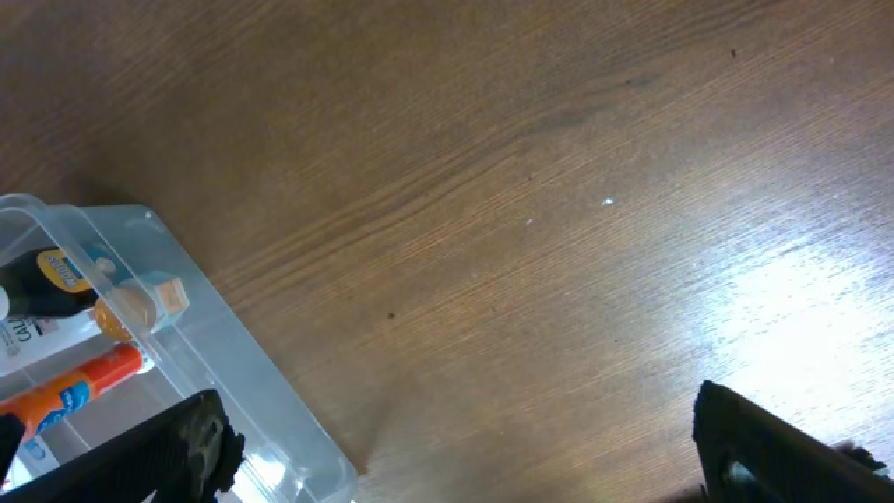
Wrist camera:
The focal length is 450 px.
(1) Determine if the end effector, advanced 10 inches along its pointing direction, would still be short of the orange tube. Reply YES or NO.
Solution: NO
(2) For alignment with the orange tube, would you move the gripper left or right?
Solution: Left
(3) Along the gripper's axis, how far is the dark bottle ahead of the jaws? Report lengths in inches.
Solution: 7.6 inches
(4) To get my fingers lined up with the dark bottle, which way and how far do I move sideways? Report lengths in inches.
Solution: 10.7 inches to the left
